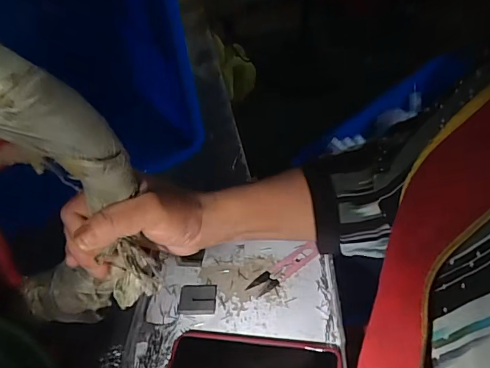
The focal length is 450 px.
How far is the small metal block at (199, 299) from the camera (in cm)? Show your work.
Opposite edges: (179, 300), (216, 300)
True size ~ 4.0 cm
Apparent size = 216 - 179 = 37 px
Distance = focal length * true size / apparent size = 450 * 4.0 / 37 = 48.6 cm
